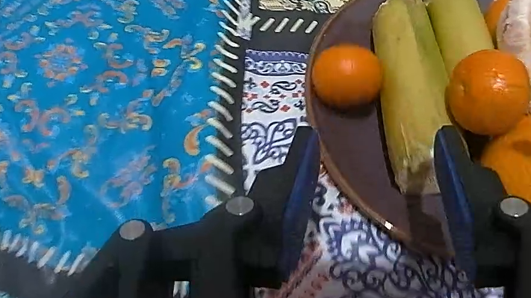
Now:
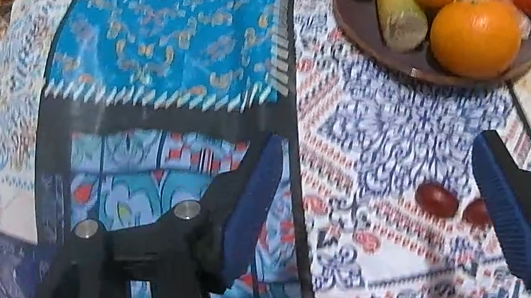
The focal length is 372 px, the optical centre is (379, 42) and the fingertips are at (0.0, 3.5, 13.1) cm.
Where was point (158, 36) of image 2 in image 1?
[47, 154]
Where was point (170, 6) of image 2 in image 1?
[63, 99]
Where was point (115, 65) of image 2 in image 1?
[0, 198]
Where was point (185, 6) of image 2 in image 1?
[84, 98]
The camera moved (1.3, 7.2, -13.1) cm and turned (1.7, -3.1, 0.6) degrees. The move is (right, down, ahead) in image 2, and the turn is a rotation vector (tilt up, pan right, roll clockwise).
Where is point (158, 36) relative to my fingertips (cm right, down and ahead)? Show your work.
Same point in image 1: (47, 154)
Lens distortion: too large to triangulate
Depth ≈ 27.1 cm
Right of the camera ≈ -18.5 cm
Down from the camera ≈ -0.5 cm
From the fingertips = (right, down, depth) - fingertips = (-18.5, -0.5, 27.1) - (0.0, 3.5, 13.1) = (-18.5, -4.0, 14.0) cm
Would closing now pinch that exact spot? no
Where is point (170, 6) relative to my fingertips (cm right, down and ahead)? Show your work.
Same point in image 1: (63, 99)
Lens distortion: too large to triangulate
Depth ≈ 29.6 cm
Right of the camera ≈ -18.8 cm
Down from the camera ≈ -3.3 cm
From the fingertips = (right, down, depth) - fingertips = (-18.8, -3.3, 29.6) - (0.0, 3.5, 13.1) = (-18.8, -6.8, 16.5) cm
Would closing now pinch that exact spot? no
